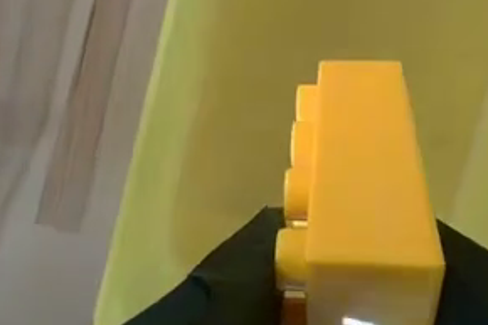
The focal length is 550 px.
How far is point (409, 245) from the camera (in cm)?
7.9
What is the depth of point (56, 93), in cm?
19.6
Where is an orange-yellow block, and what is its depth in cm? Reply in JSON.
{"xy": [364, 204], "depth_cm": 8.6}
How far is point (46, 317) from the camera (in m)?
0.210
